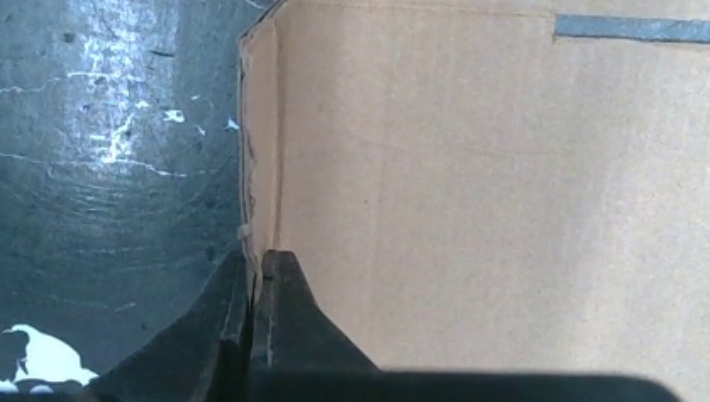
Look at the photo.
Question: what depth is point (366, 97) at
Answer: 161 millimeters

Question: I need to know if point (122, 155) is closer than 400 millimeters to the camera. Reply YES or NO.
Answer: YES

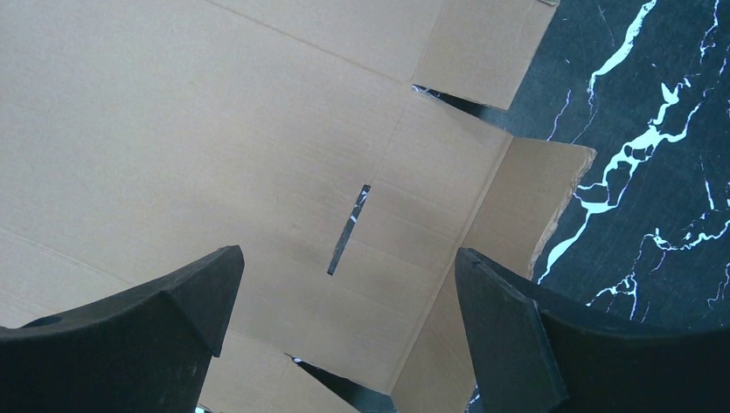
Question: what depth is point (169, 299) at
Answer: 94 millimeters

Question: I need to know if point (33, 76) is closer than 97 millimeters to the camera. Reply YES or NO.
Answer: NO

